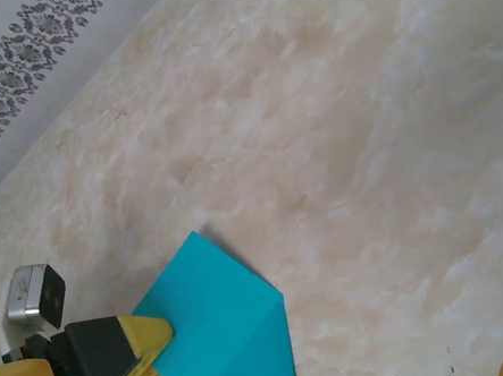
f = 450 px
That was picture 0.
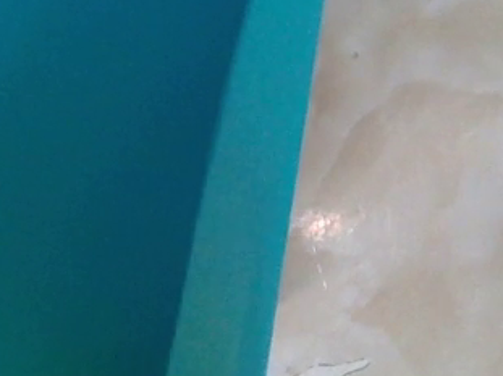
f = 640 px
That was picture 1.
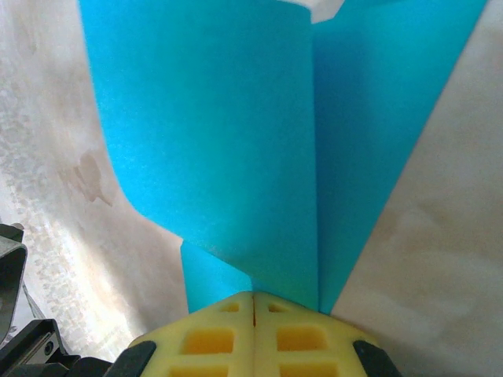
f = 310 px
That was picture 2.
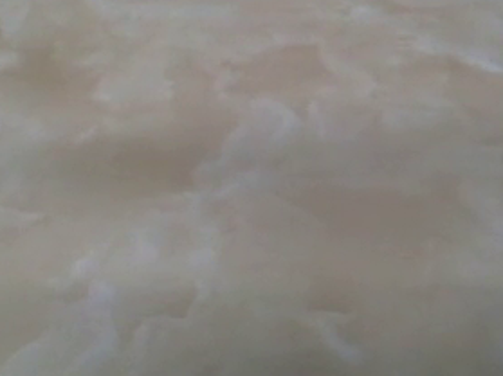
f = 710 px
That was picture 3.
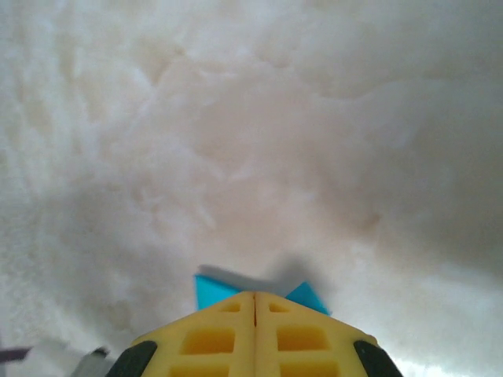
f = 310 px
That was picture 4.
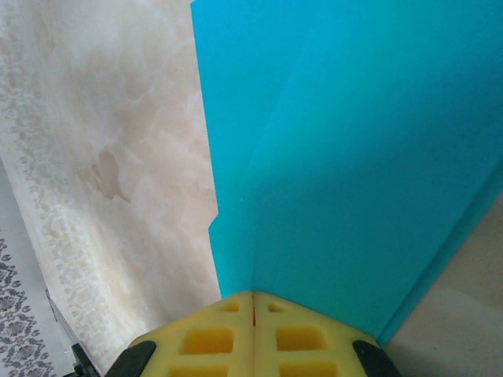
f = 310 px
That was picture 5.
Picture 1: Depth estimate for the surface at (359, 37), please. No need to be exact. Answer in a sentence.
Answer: The distance between the lens and the surface at (359, 37) is 11 cm.
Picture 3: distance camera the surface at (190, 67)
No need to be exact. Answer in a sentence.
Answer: Measured from the camera, the surface at (190, 67) is 25 cm away.
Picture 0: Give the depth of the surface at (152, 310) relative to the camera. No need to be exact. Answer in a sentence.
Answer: The distance between the lens and the surface at (152, 310) is 35 cm.
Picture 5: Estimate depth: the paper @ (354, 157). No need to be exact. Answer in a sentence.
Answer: The paper @ (354, 157) appears at a camera distance of 6 cm.
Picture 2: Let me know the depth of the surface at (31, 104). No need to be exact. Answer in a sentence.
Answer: The surface at (31, 104) is at a depth of 20 cm.
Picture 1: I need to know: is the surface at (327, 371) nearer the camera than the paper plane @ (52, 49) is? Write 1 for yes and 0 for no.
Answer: 0
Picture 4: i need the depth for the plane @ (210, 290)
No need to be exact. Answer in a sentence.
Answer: The distance from the camera to the plane @ (210, 290) is 17 cm.
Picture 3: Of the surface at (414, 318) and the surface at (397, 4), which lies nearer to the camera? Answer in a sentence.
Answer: Between the surface at (397, 4) and the surface at (414, 318), the nearer to the camera turns out to be the surface at (414, 318).
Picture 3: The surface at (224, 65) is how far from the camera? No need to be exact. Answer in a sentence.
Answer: The distance between the camera and the surface at (224, 65) comes out to 25 cm.
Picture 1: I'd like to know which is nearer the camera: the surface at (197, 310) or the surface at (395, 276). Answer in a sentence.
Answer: For the surface at (197, 310) versus the surface at (395, 276), closer to the camera is the surface at (197, 310).
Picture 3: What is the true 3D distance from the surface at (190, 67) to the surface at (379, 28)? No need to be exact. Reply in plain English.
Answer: Straight-line distance, the surface at (190, 67) to the surface at (379, 28): 7 cm.
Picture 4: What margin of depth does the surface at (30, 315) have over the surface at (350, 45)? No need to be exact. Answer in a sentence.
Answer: The front-to-back separation from the surface at (350, 45) back to the surface at (30, 315) is 32 cm.
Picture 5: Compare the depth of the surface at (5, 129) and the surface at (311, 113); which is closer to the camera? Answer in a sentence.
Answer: Of the surface at (5, 129) and the surface at (311, 113), nearest the camera position is the surface at (311, 113).
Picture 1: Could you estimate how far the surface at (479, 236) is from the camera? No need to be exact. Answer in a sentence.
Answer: The distance between the camera and the surface at (479, 236) comes out to 13 cm.
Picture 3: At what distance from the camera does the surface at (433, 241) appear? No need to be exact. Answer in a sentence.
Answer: The picture puts the surface at (433, 241) at a depth of 20 cm.
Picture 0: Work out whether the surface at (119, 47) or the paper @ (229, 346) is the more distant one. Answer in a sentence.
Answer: Between the surface at (119, 47) and the paper @ (229, 346), the greater distance from the camera belongs to the surface at (119, 47).
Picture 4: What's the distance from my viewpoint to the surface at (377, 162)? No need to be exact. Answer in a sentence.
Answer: The surface at (377, 162) sits 11 cm from the camera.
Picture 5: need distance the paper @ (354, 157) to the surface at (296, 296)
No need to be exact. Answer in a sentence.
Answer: The 3D distance between the paper @ (354, 157) and the surface at (296, 296) comes to 4 cm.
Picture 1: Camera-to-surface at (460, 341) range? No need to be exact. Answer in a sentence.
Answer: The surface at (460, 341) appears at a camera distance of 13 cm.
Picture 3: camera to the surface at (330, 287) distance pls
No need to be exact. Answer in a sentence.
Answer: Measured from the camera, the surface at (330, 287) is 19 cm away.
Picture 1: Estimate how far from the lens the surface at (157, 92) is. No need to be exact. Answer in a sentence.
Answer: The depth at the surface at (157, 92) is 9 cm.
